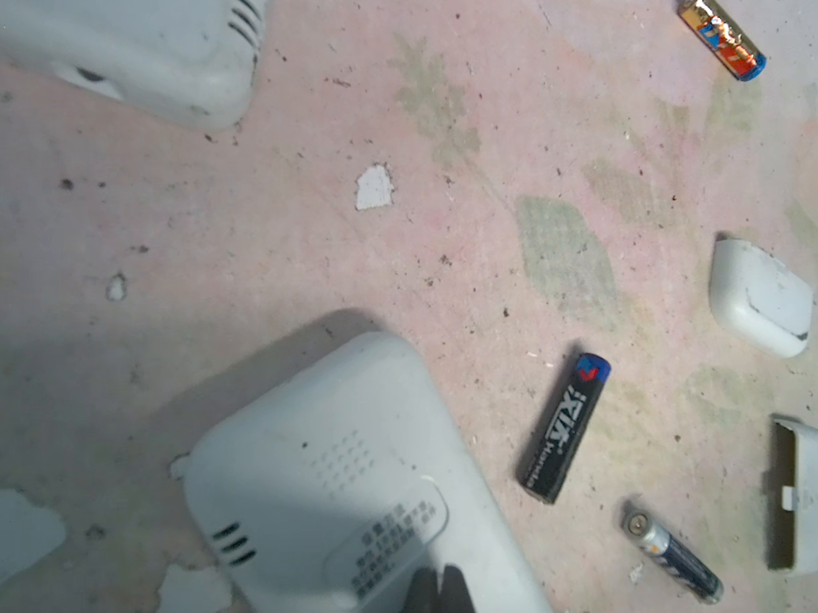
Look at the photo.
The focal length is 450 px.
**Please give the horizontal and the vertical move that line up the jaws with the battery at (701,11). [cm]**
right by 10.4cm, up by 11.0cm

**The battery at (701,11) — how far ahead of the fingertips along the approach axis, in cm?**
14.1cm

